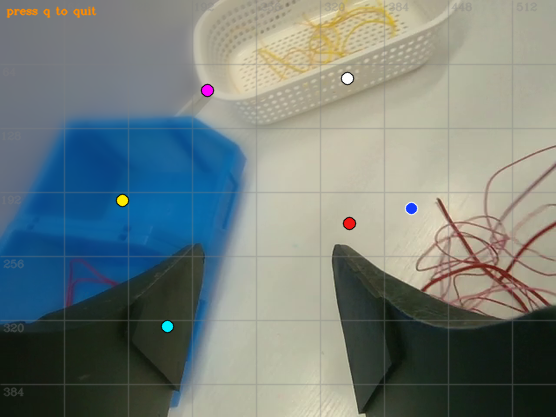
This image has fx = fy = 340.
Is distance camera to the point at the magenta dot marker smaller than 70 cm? Yes.
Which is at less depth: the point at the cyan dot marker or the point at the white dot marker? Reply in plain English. Depth-wise, of the point at the cyan dot marker and the point at the white dot marker, the nearer is the point at the cyan dot marker.
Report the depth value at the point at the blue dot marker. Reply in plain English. The camera sees the point at the blue dot marker at a depth of 39 cm.
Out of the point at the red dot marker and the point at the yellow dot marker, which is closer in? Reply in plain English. Comparing the point at the red dot marker with the point at the yellow dot marker, the nearer to the camera is the point at the red dot marker.
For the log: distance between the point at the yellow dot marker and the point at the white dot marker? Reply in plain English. The distance from the point at the yellow dot marker to the point at the white dot marker is 37 cm.
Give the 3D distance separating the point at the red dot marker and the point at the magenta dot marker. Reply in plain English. The distance of the point at the red dot marker from the point at the magenta dot marker is about 25 cm.
